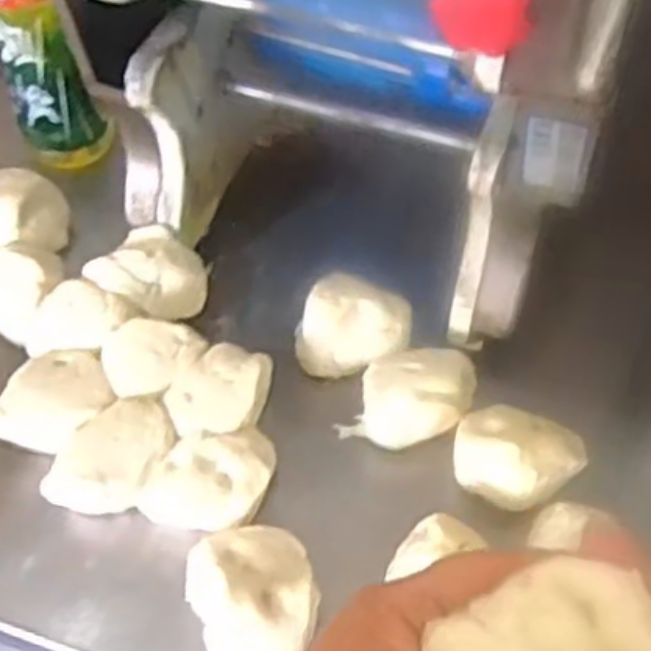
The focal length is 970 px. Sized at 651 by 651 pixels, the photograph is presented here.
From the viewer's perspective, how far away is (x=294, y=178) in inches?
32.21

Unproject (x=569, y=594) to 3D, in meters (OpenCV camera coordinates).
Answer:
(0.074, 0.081, 0.284)

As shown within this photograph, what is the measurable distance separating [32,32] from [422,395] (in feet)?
1.274

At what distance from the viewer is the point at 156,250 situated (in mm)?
685

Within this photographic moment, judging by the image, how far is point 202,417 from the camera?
608 millimetres

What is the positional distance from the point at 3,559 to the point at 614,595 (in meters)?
0.450

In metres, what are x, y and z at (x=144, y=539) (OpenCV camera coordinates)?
(-0.114, 0.136, 0.613)

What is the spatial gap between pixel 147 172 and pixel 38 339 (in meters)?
0.136

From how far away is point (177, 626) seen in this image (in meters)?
0.601

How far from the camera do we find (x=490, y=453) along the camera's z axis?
1.948 ft

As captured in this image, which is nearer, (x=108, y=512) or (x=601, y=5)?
(x=601, y=5)

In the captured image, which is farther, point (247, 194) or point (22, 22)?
point (247, 194)

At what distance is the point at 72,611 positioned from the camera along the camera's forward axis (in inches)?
24.13

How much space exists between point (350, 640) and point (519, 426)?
1.077 ft

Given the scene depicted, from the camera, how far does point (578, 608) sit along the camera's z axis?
0.924 ft

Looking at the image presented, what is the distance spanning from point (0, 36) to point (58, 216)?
0.130 metres

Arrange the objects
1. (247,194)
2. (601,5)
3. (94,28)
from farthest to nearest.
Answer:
(247,194) > (94,28) > (601,5)

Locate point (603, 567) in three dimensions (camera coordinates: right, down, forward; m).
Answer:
(0.085, 0.074, 0.285)

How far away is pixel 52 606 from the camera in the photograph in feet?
2.013

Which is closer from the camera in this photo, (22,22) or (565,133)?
(565,133)

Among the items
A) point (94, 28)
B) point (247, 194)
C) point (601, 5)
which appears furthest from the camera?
point (247, 194)

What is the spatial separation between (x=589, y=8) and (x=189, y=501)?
355 mm

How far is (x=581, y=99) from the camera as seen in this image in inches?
18.62
